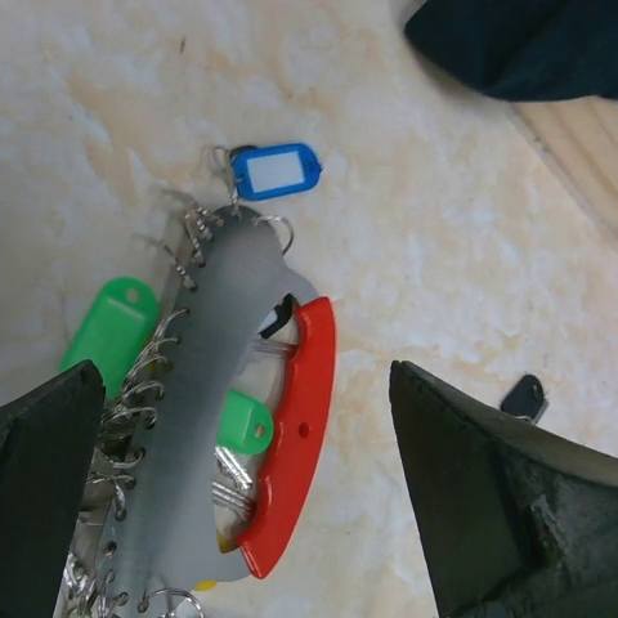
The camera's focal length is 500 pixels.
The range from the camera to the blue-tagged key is 22.3 centimetres.
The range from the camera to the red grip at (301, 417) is 20.9 centimetres.
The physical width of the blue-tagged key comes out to 2.2 centimetres.
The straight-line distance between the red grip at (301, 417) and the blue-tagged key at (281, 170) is 10.8 centimetres.
